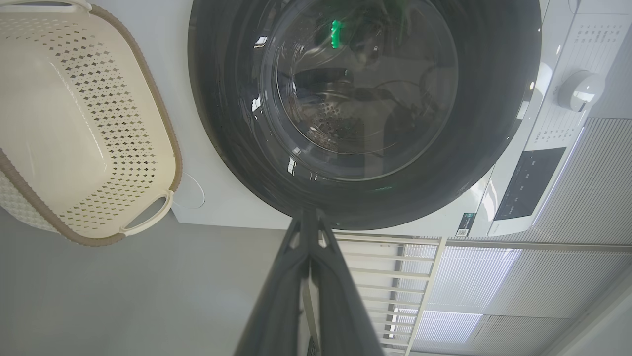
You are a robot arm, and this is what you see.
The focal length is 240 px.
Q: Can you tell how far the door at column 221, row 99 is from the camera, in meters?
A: Approx. 0.352 meters.
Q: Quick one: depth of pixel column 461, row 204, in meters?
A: Approx. 0.445 meters.
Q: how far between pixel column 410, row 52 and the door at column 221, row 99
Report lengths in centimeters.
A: Approx. 27.8 centimeters.
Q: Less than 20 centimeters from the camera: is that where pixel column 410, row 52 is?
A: No.
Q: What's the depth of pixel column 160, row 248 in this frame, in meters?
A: Approx. 0.556 meters.
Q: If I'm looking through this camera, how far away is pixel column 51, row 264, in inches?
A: Approx. 13.3 inches.
